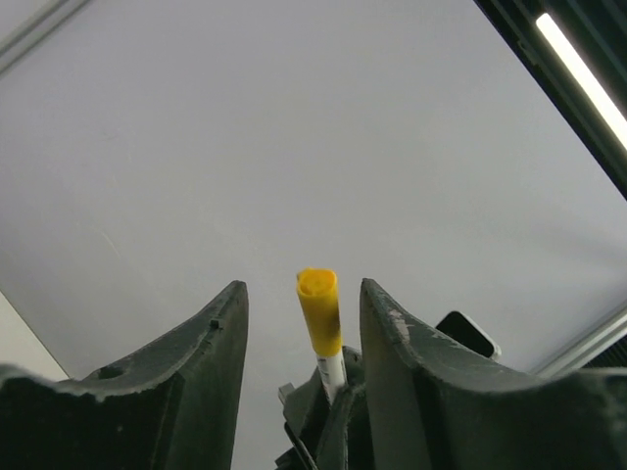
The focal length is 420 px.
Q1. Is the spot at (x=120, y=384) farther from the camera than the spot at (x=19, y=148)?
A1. No.

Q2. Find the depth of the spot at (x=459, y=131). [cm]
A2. The depth is 72.5 cm.

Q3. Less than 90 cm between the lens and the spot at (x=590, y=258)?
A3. Yes.

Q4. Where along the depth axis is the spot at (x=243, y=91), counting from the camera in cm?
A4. It's about 72.6 cm away.

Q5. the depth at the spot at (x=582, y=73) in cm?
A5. It's about 215.0 cm away.

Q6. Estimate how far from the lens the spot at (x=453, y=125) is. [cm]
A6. I'd say 72.5 cm.

